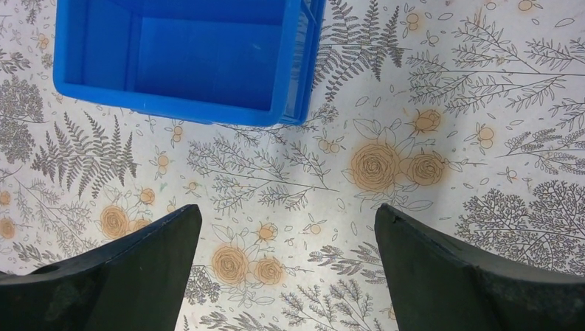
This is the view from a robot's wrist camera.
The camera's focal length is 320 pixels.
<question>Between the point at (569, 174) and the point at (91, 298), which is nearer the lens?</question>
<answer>point at (91, 298)</answer>
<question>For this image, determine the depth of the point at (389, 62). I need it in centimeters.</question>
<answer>26.6</answer>
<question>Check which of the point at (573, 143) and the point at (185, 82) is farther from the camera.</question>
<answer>point at (185, 82)</answer>
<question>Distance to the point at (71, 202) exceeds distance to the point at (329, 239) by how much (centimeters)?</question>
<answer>7.9</answer>
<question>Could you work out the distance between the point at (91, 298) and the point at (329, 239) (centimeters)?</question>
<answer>23.8</answer>
